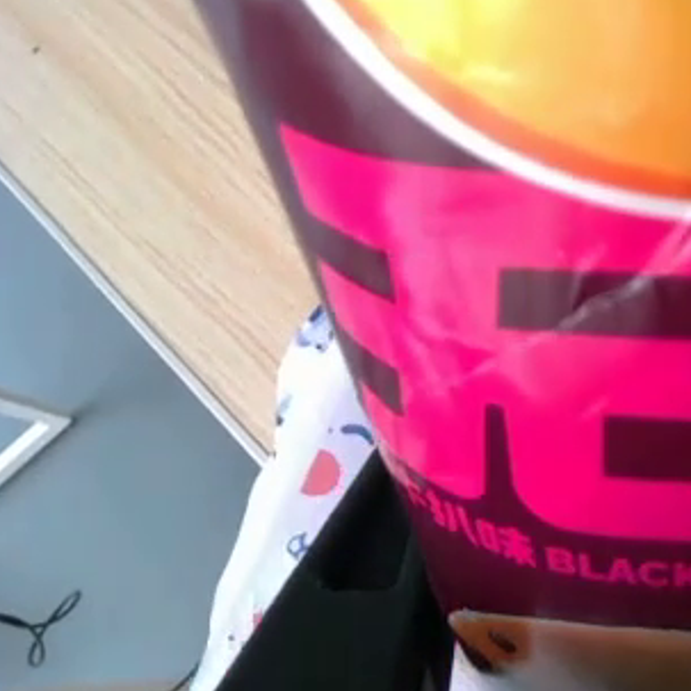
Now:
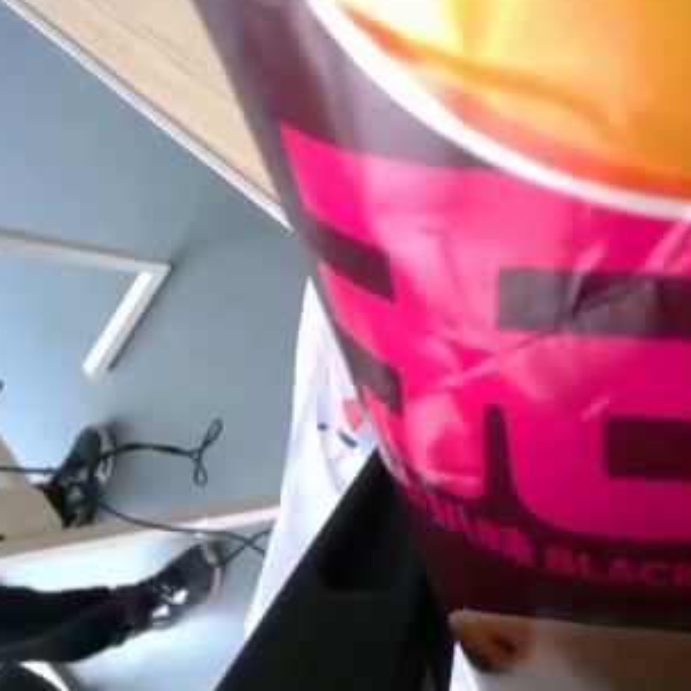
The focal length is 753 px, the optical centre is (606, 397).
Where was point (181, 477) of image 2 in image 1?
[12, 654]
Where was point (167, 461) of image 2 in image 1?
[2, 634]
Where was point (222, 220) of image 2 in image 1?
[140, 383]
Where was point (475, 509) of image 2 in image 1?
on the gripper
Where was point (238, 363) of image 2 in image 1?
[116, 531]
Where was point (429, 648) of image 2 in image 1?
on the gripper
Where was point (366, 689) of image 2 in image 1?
on the gripper
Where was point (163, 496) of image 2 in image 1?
out of view
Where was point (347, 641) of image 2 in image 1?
on the gripper
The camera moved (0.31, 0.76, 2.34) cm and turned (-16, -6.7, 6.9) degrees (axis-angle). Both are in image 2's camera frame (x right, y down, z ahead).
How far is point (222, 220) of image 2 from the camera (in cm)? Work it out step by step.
Same point in image 1: (140, 383)
Lens distortion: small
Corrected for the turn = (140, 383) rotated by (16, 6.7, -6.9) degrees = (230, 225)
Shift in x = 230 − 222 = 8 px, too small to triangulate
Depth by eye ≈ 135.8 cm
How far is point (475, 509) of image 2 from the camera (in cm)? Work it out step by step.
Same point in image 1: it moves with the camera, so can't triangulate
Depth by eye ≈ 6.5 cm
